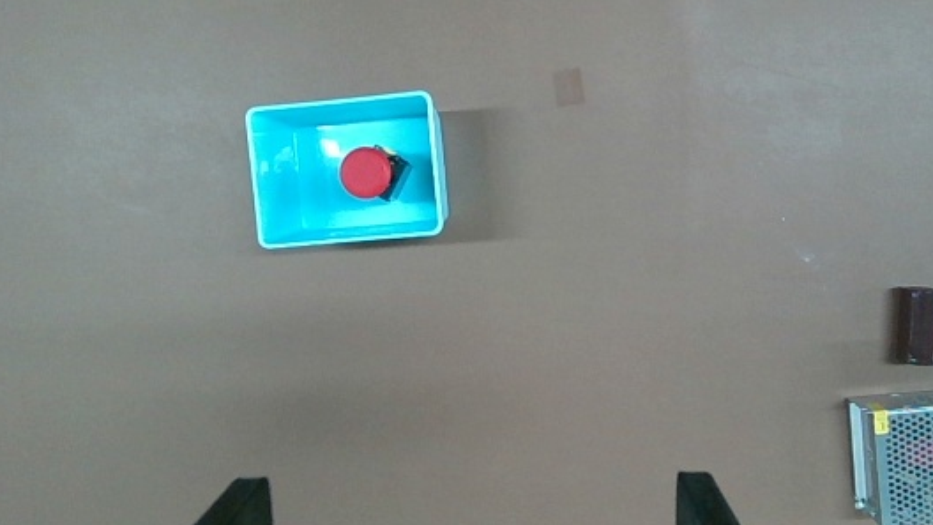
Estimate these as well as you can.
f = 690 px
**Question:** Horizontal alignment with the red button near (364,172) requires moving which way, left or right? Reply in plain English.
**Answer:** To bring the tool in line with the red button near (364,172), nudge it left.

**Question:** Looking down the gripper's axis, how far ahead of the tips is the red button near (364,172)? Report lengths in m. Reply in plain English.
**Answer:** The remaining forward travel before the fingers are even with the red button near (364,172) is 0.346 m.

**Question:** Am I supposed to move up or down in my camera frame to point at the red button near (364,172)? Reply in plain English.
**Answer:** In the camera picture, the jaws need to travel toward the red button near (364,172) by going up.

